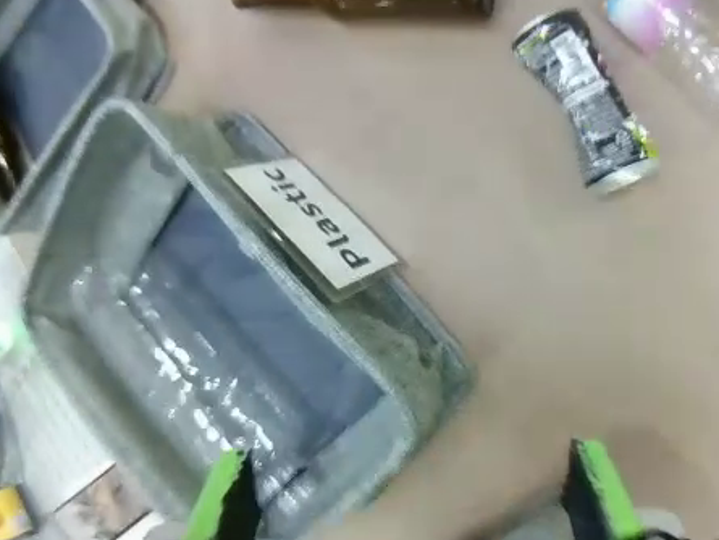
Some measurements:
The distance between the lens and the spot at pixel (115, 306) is 47.8 cm.
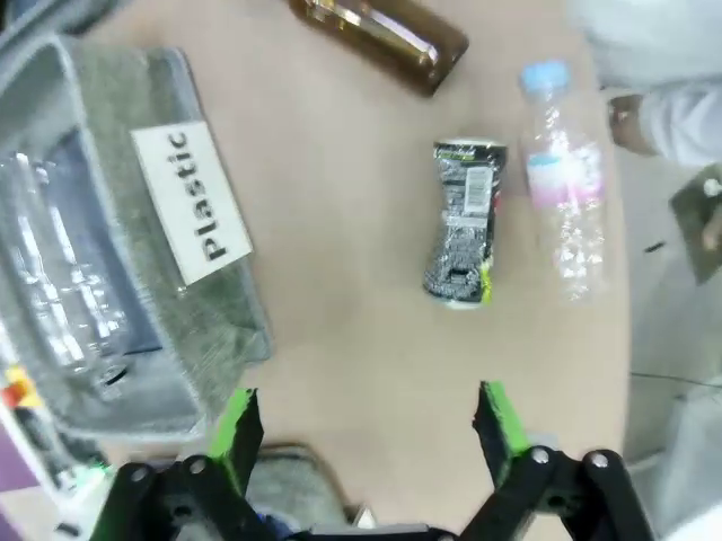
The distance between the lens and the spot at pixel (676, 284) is 115.6 cm.
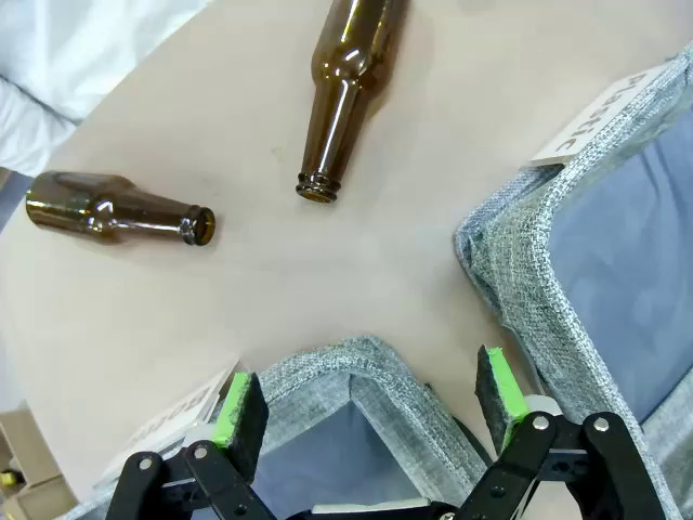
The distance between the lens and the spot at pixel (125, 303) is 28.5 cm.
